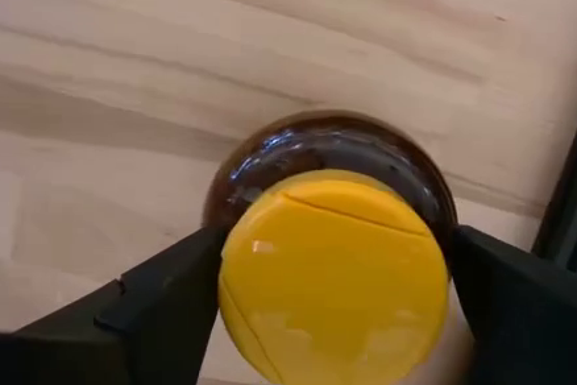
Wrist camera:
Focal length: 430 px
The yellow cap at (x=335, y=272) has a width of 0.050 m.
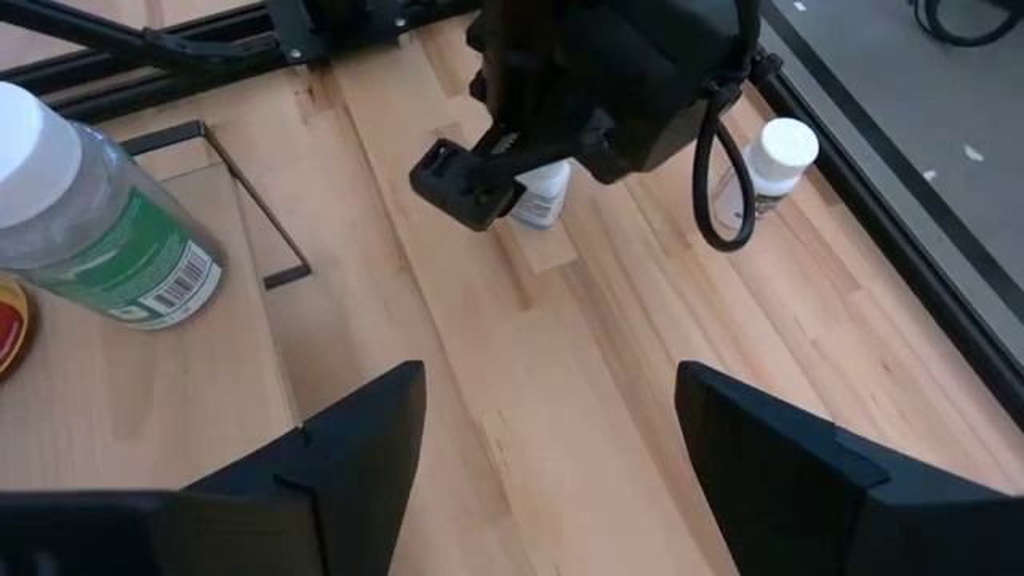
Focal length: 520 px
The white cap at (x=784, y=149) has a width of 0.049 m.
